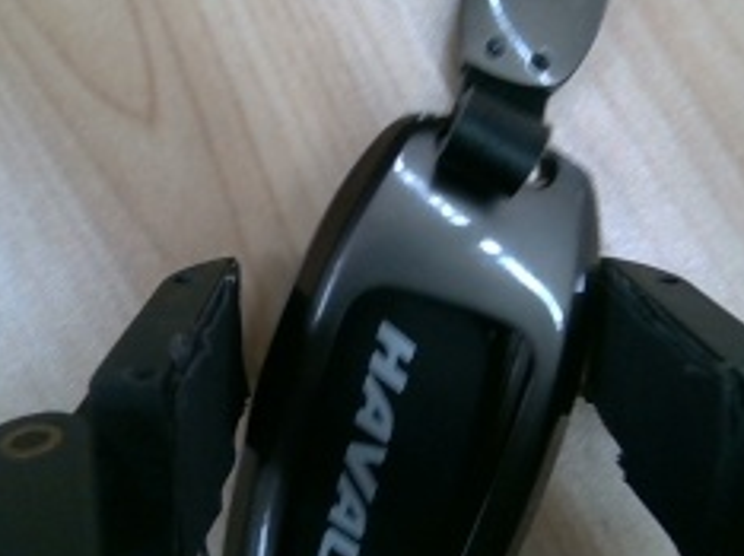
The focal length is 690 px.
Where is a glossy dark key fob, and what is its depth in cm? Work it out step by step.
Location: (411, 401)
Edge pixels: (267, 360), (551, 455)
Size in pixels = √((551 - 267)² + (455 - 360)²) = 299 px
Actual size ≈ 3.9 cm
Depth = focal length · actual size / size in pixels = 690 · 3.9 / 299 = 9.0 cm
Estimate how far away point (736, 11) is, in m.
0.107
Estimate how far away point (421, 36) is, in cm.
10.8
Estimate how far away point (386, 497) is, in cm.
9.5
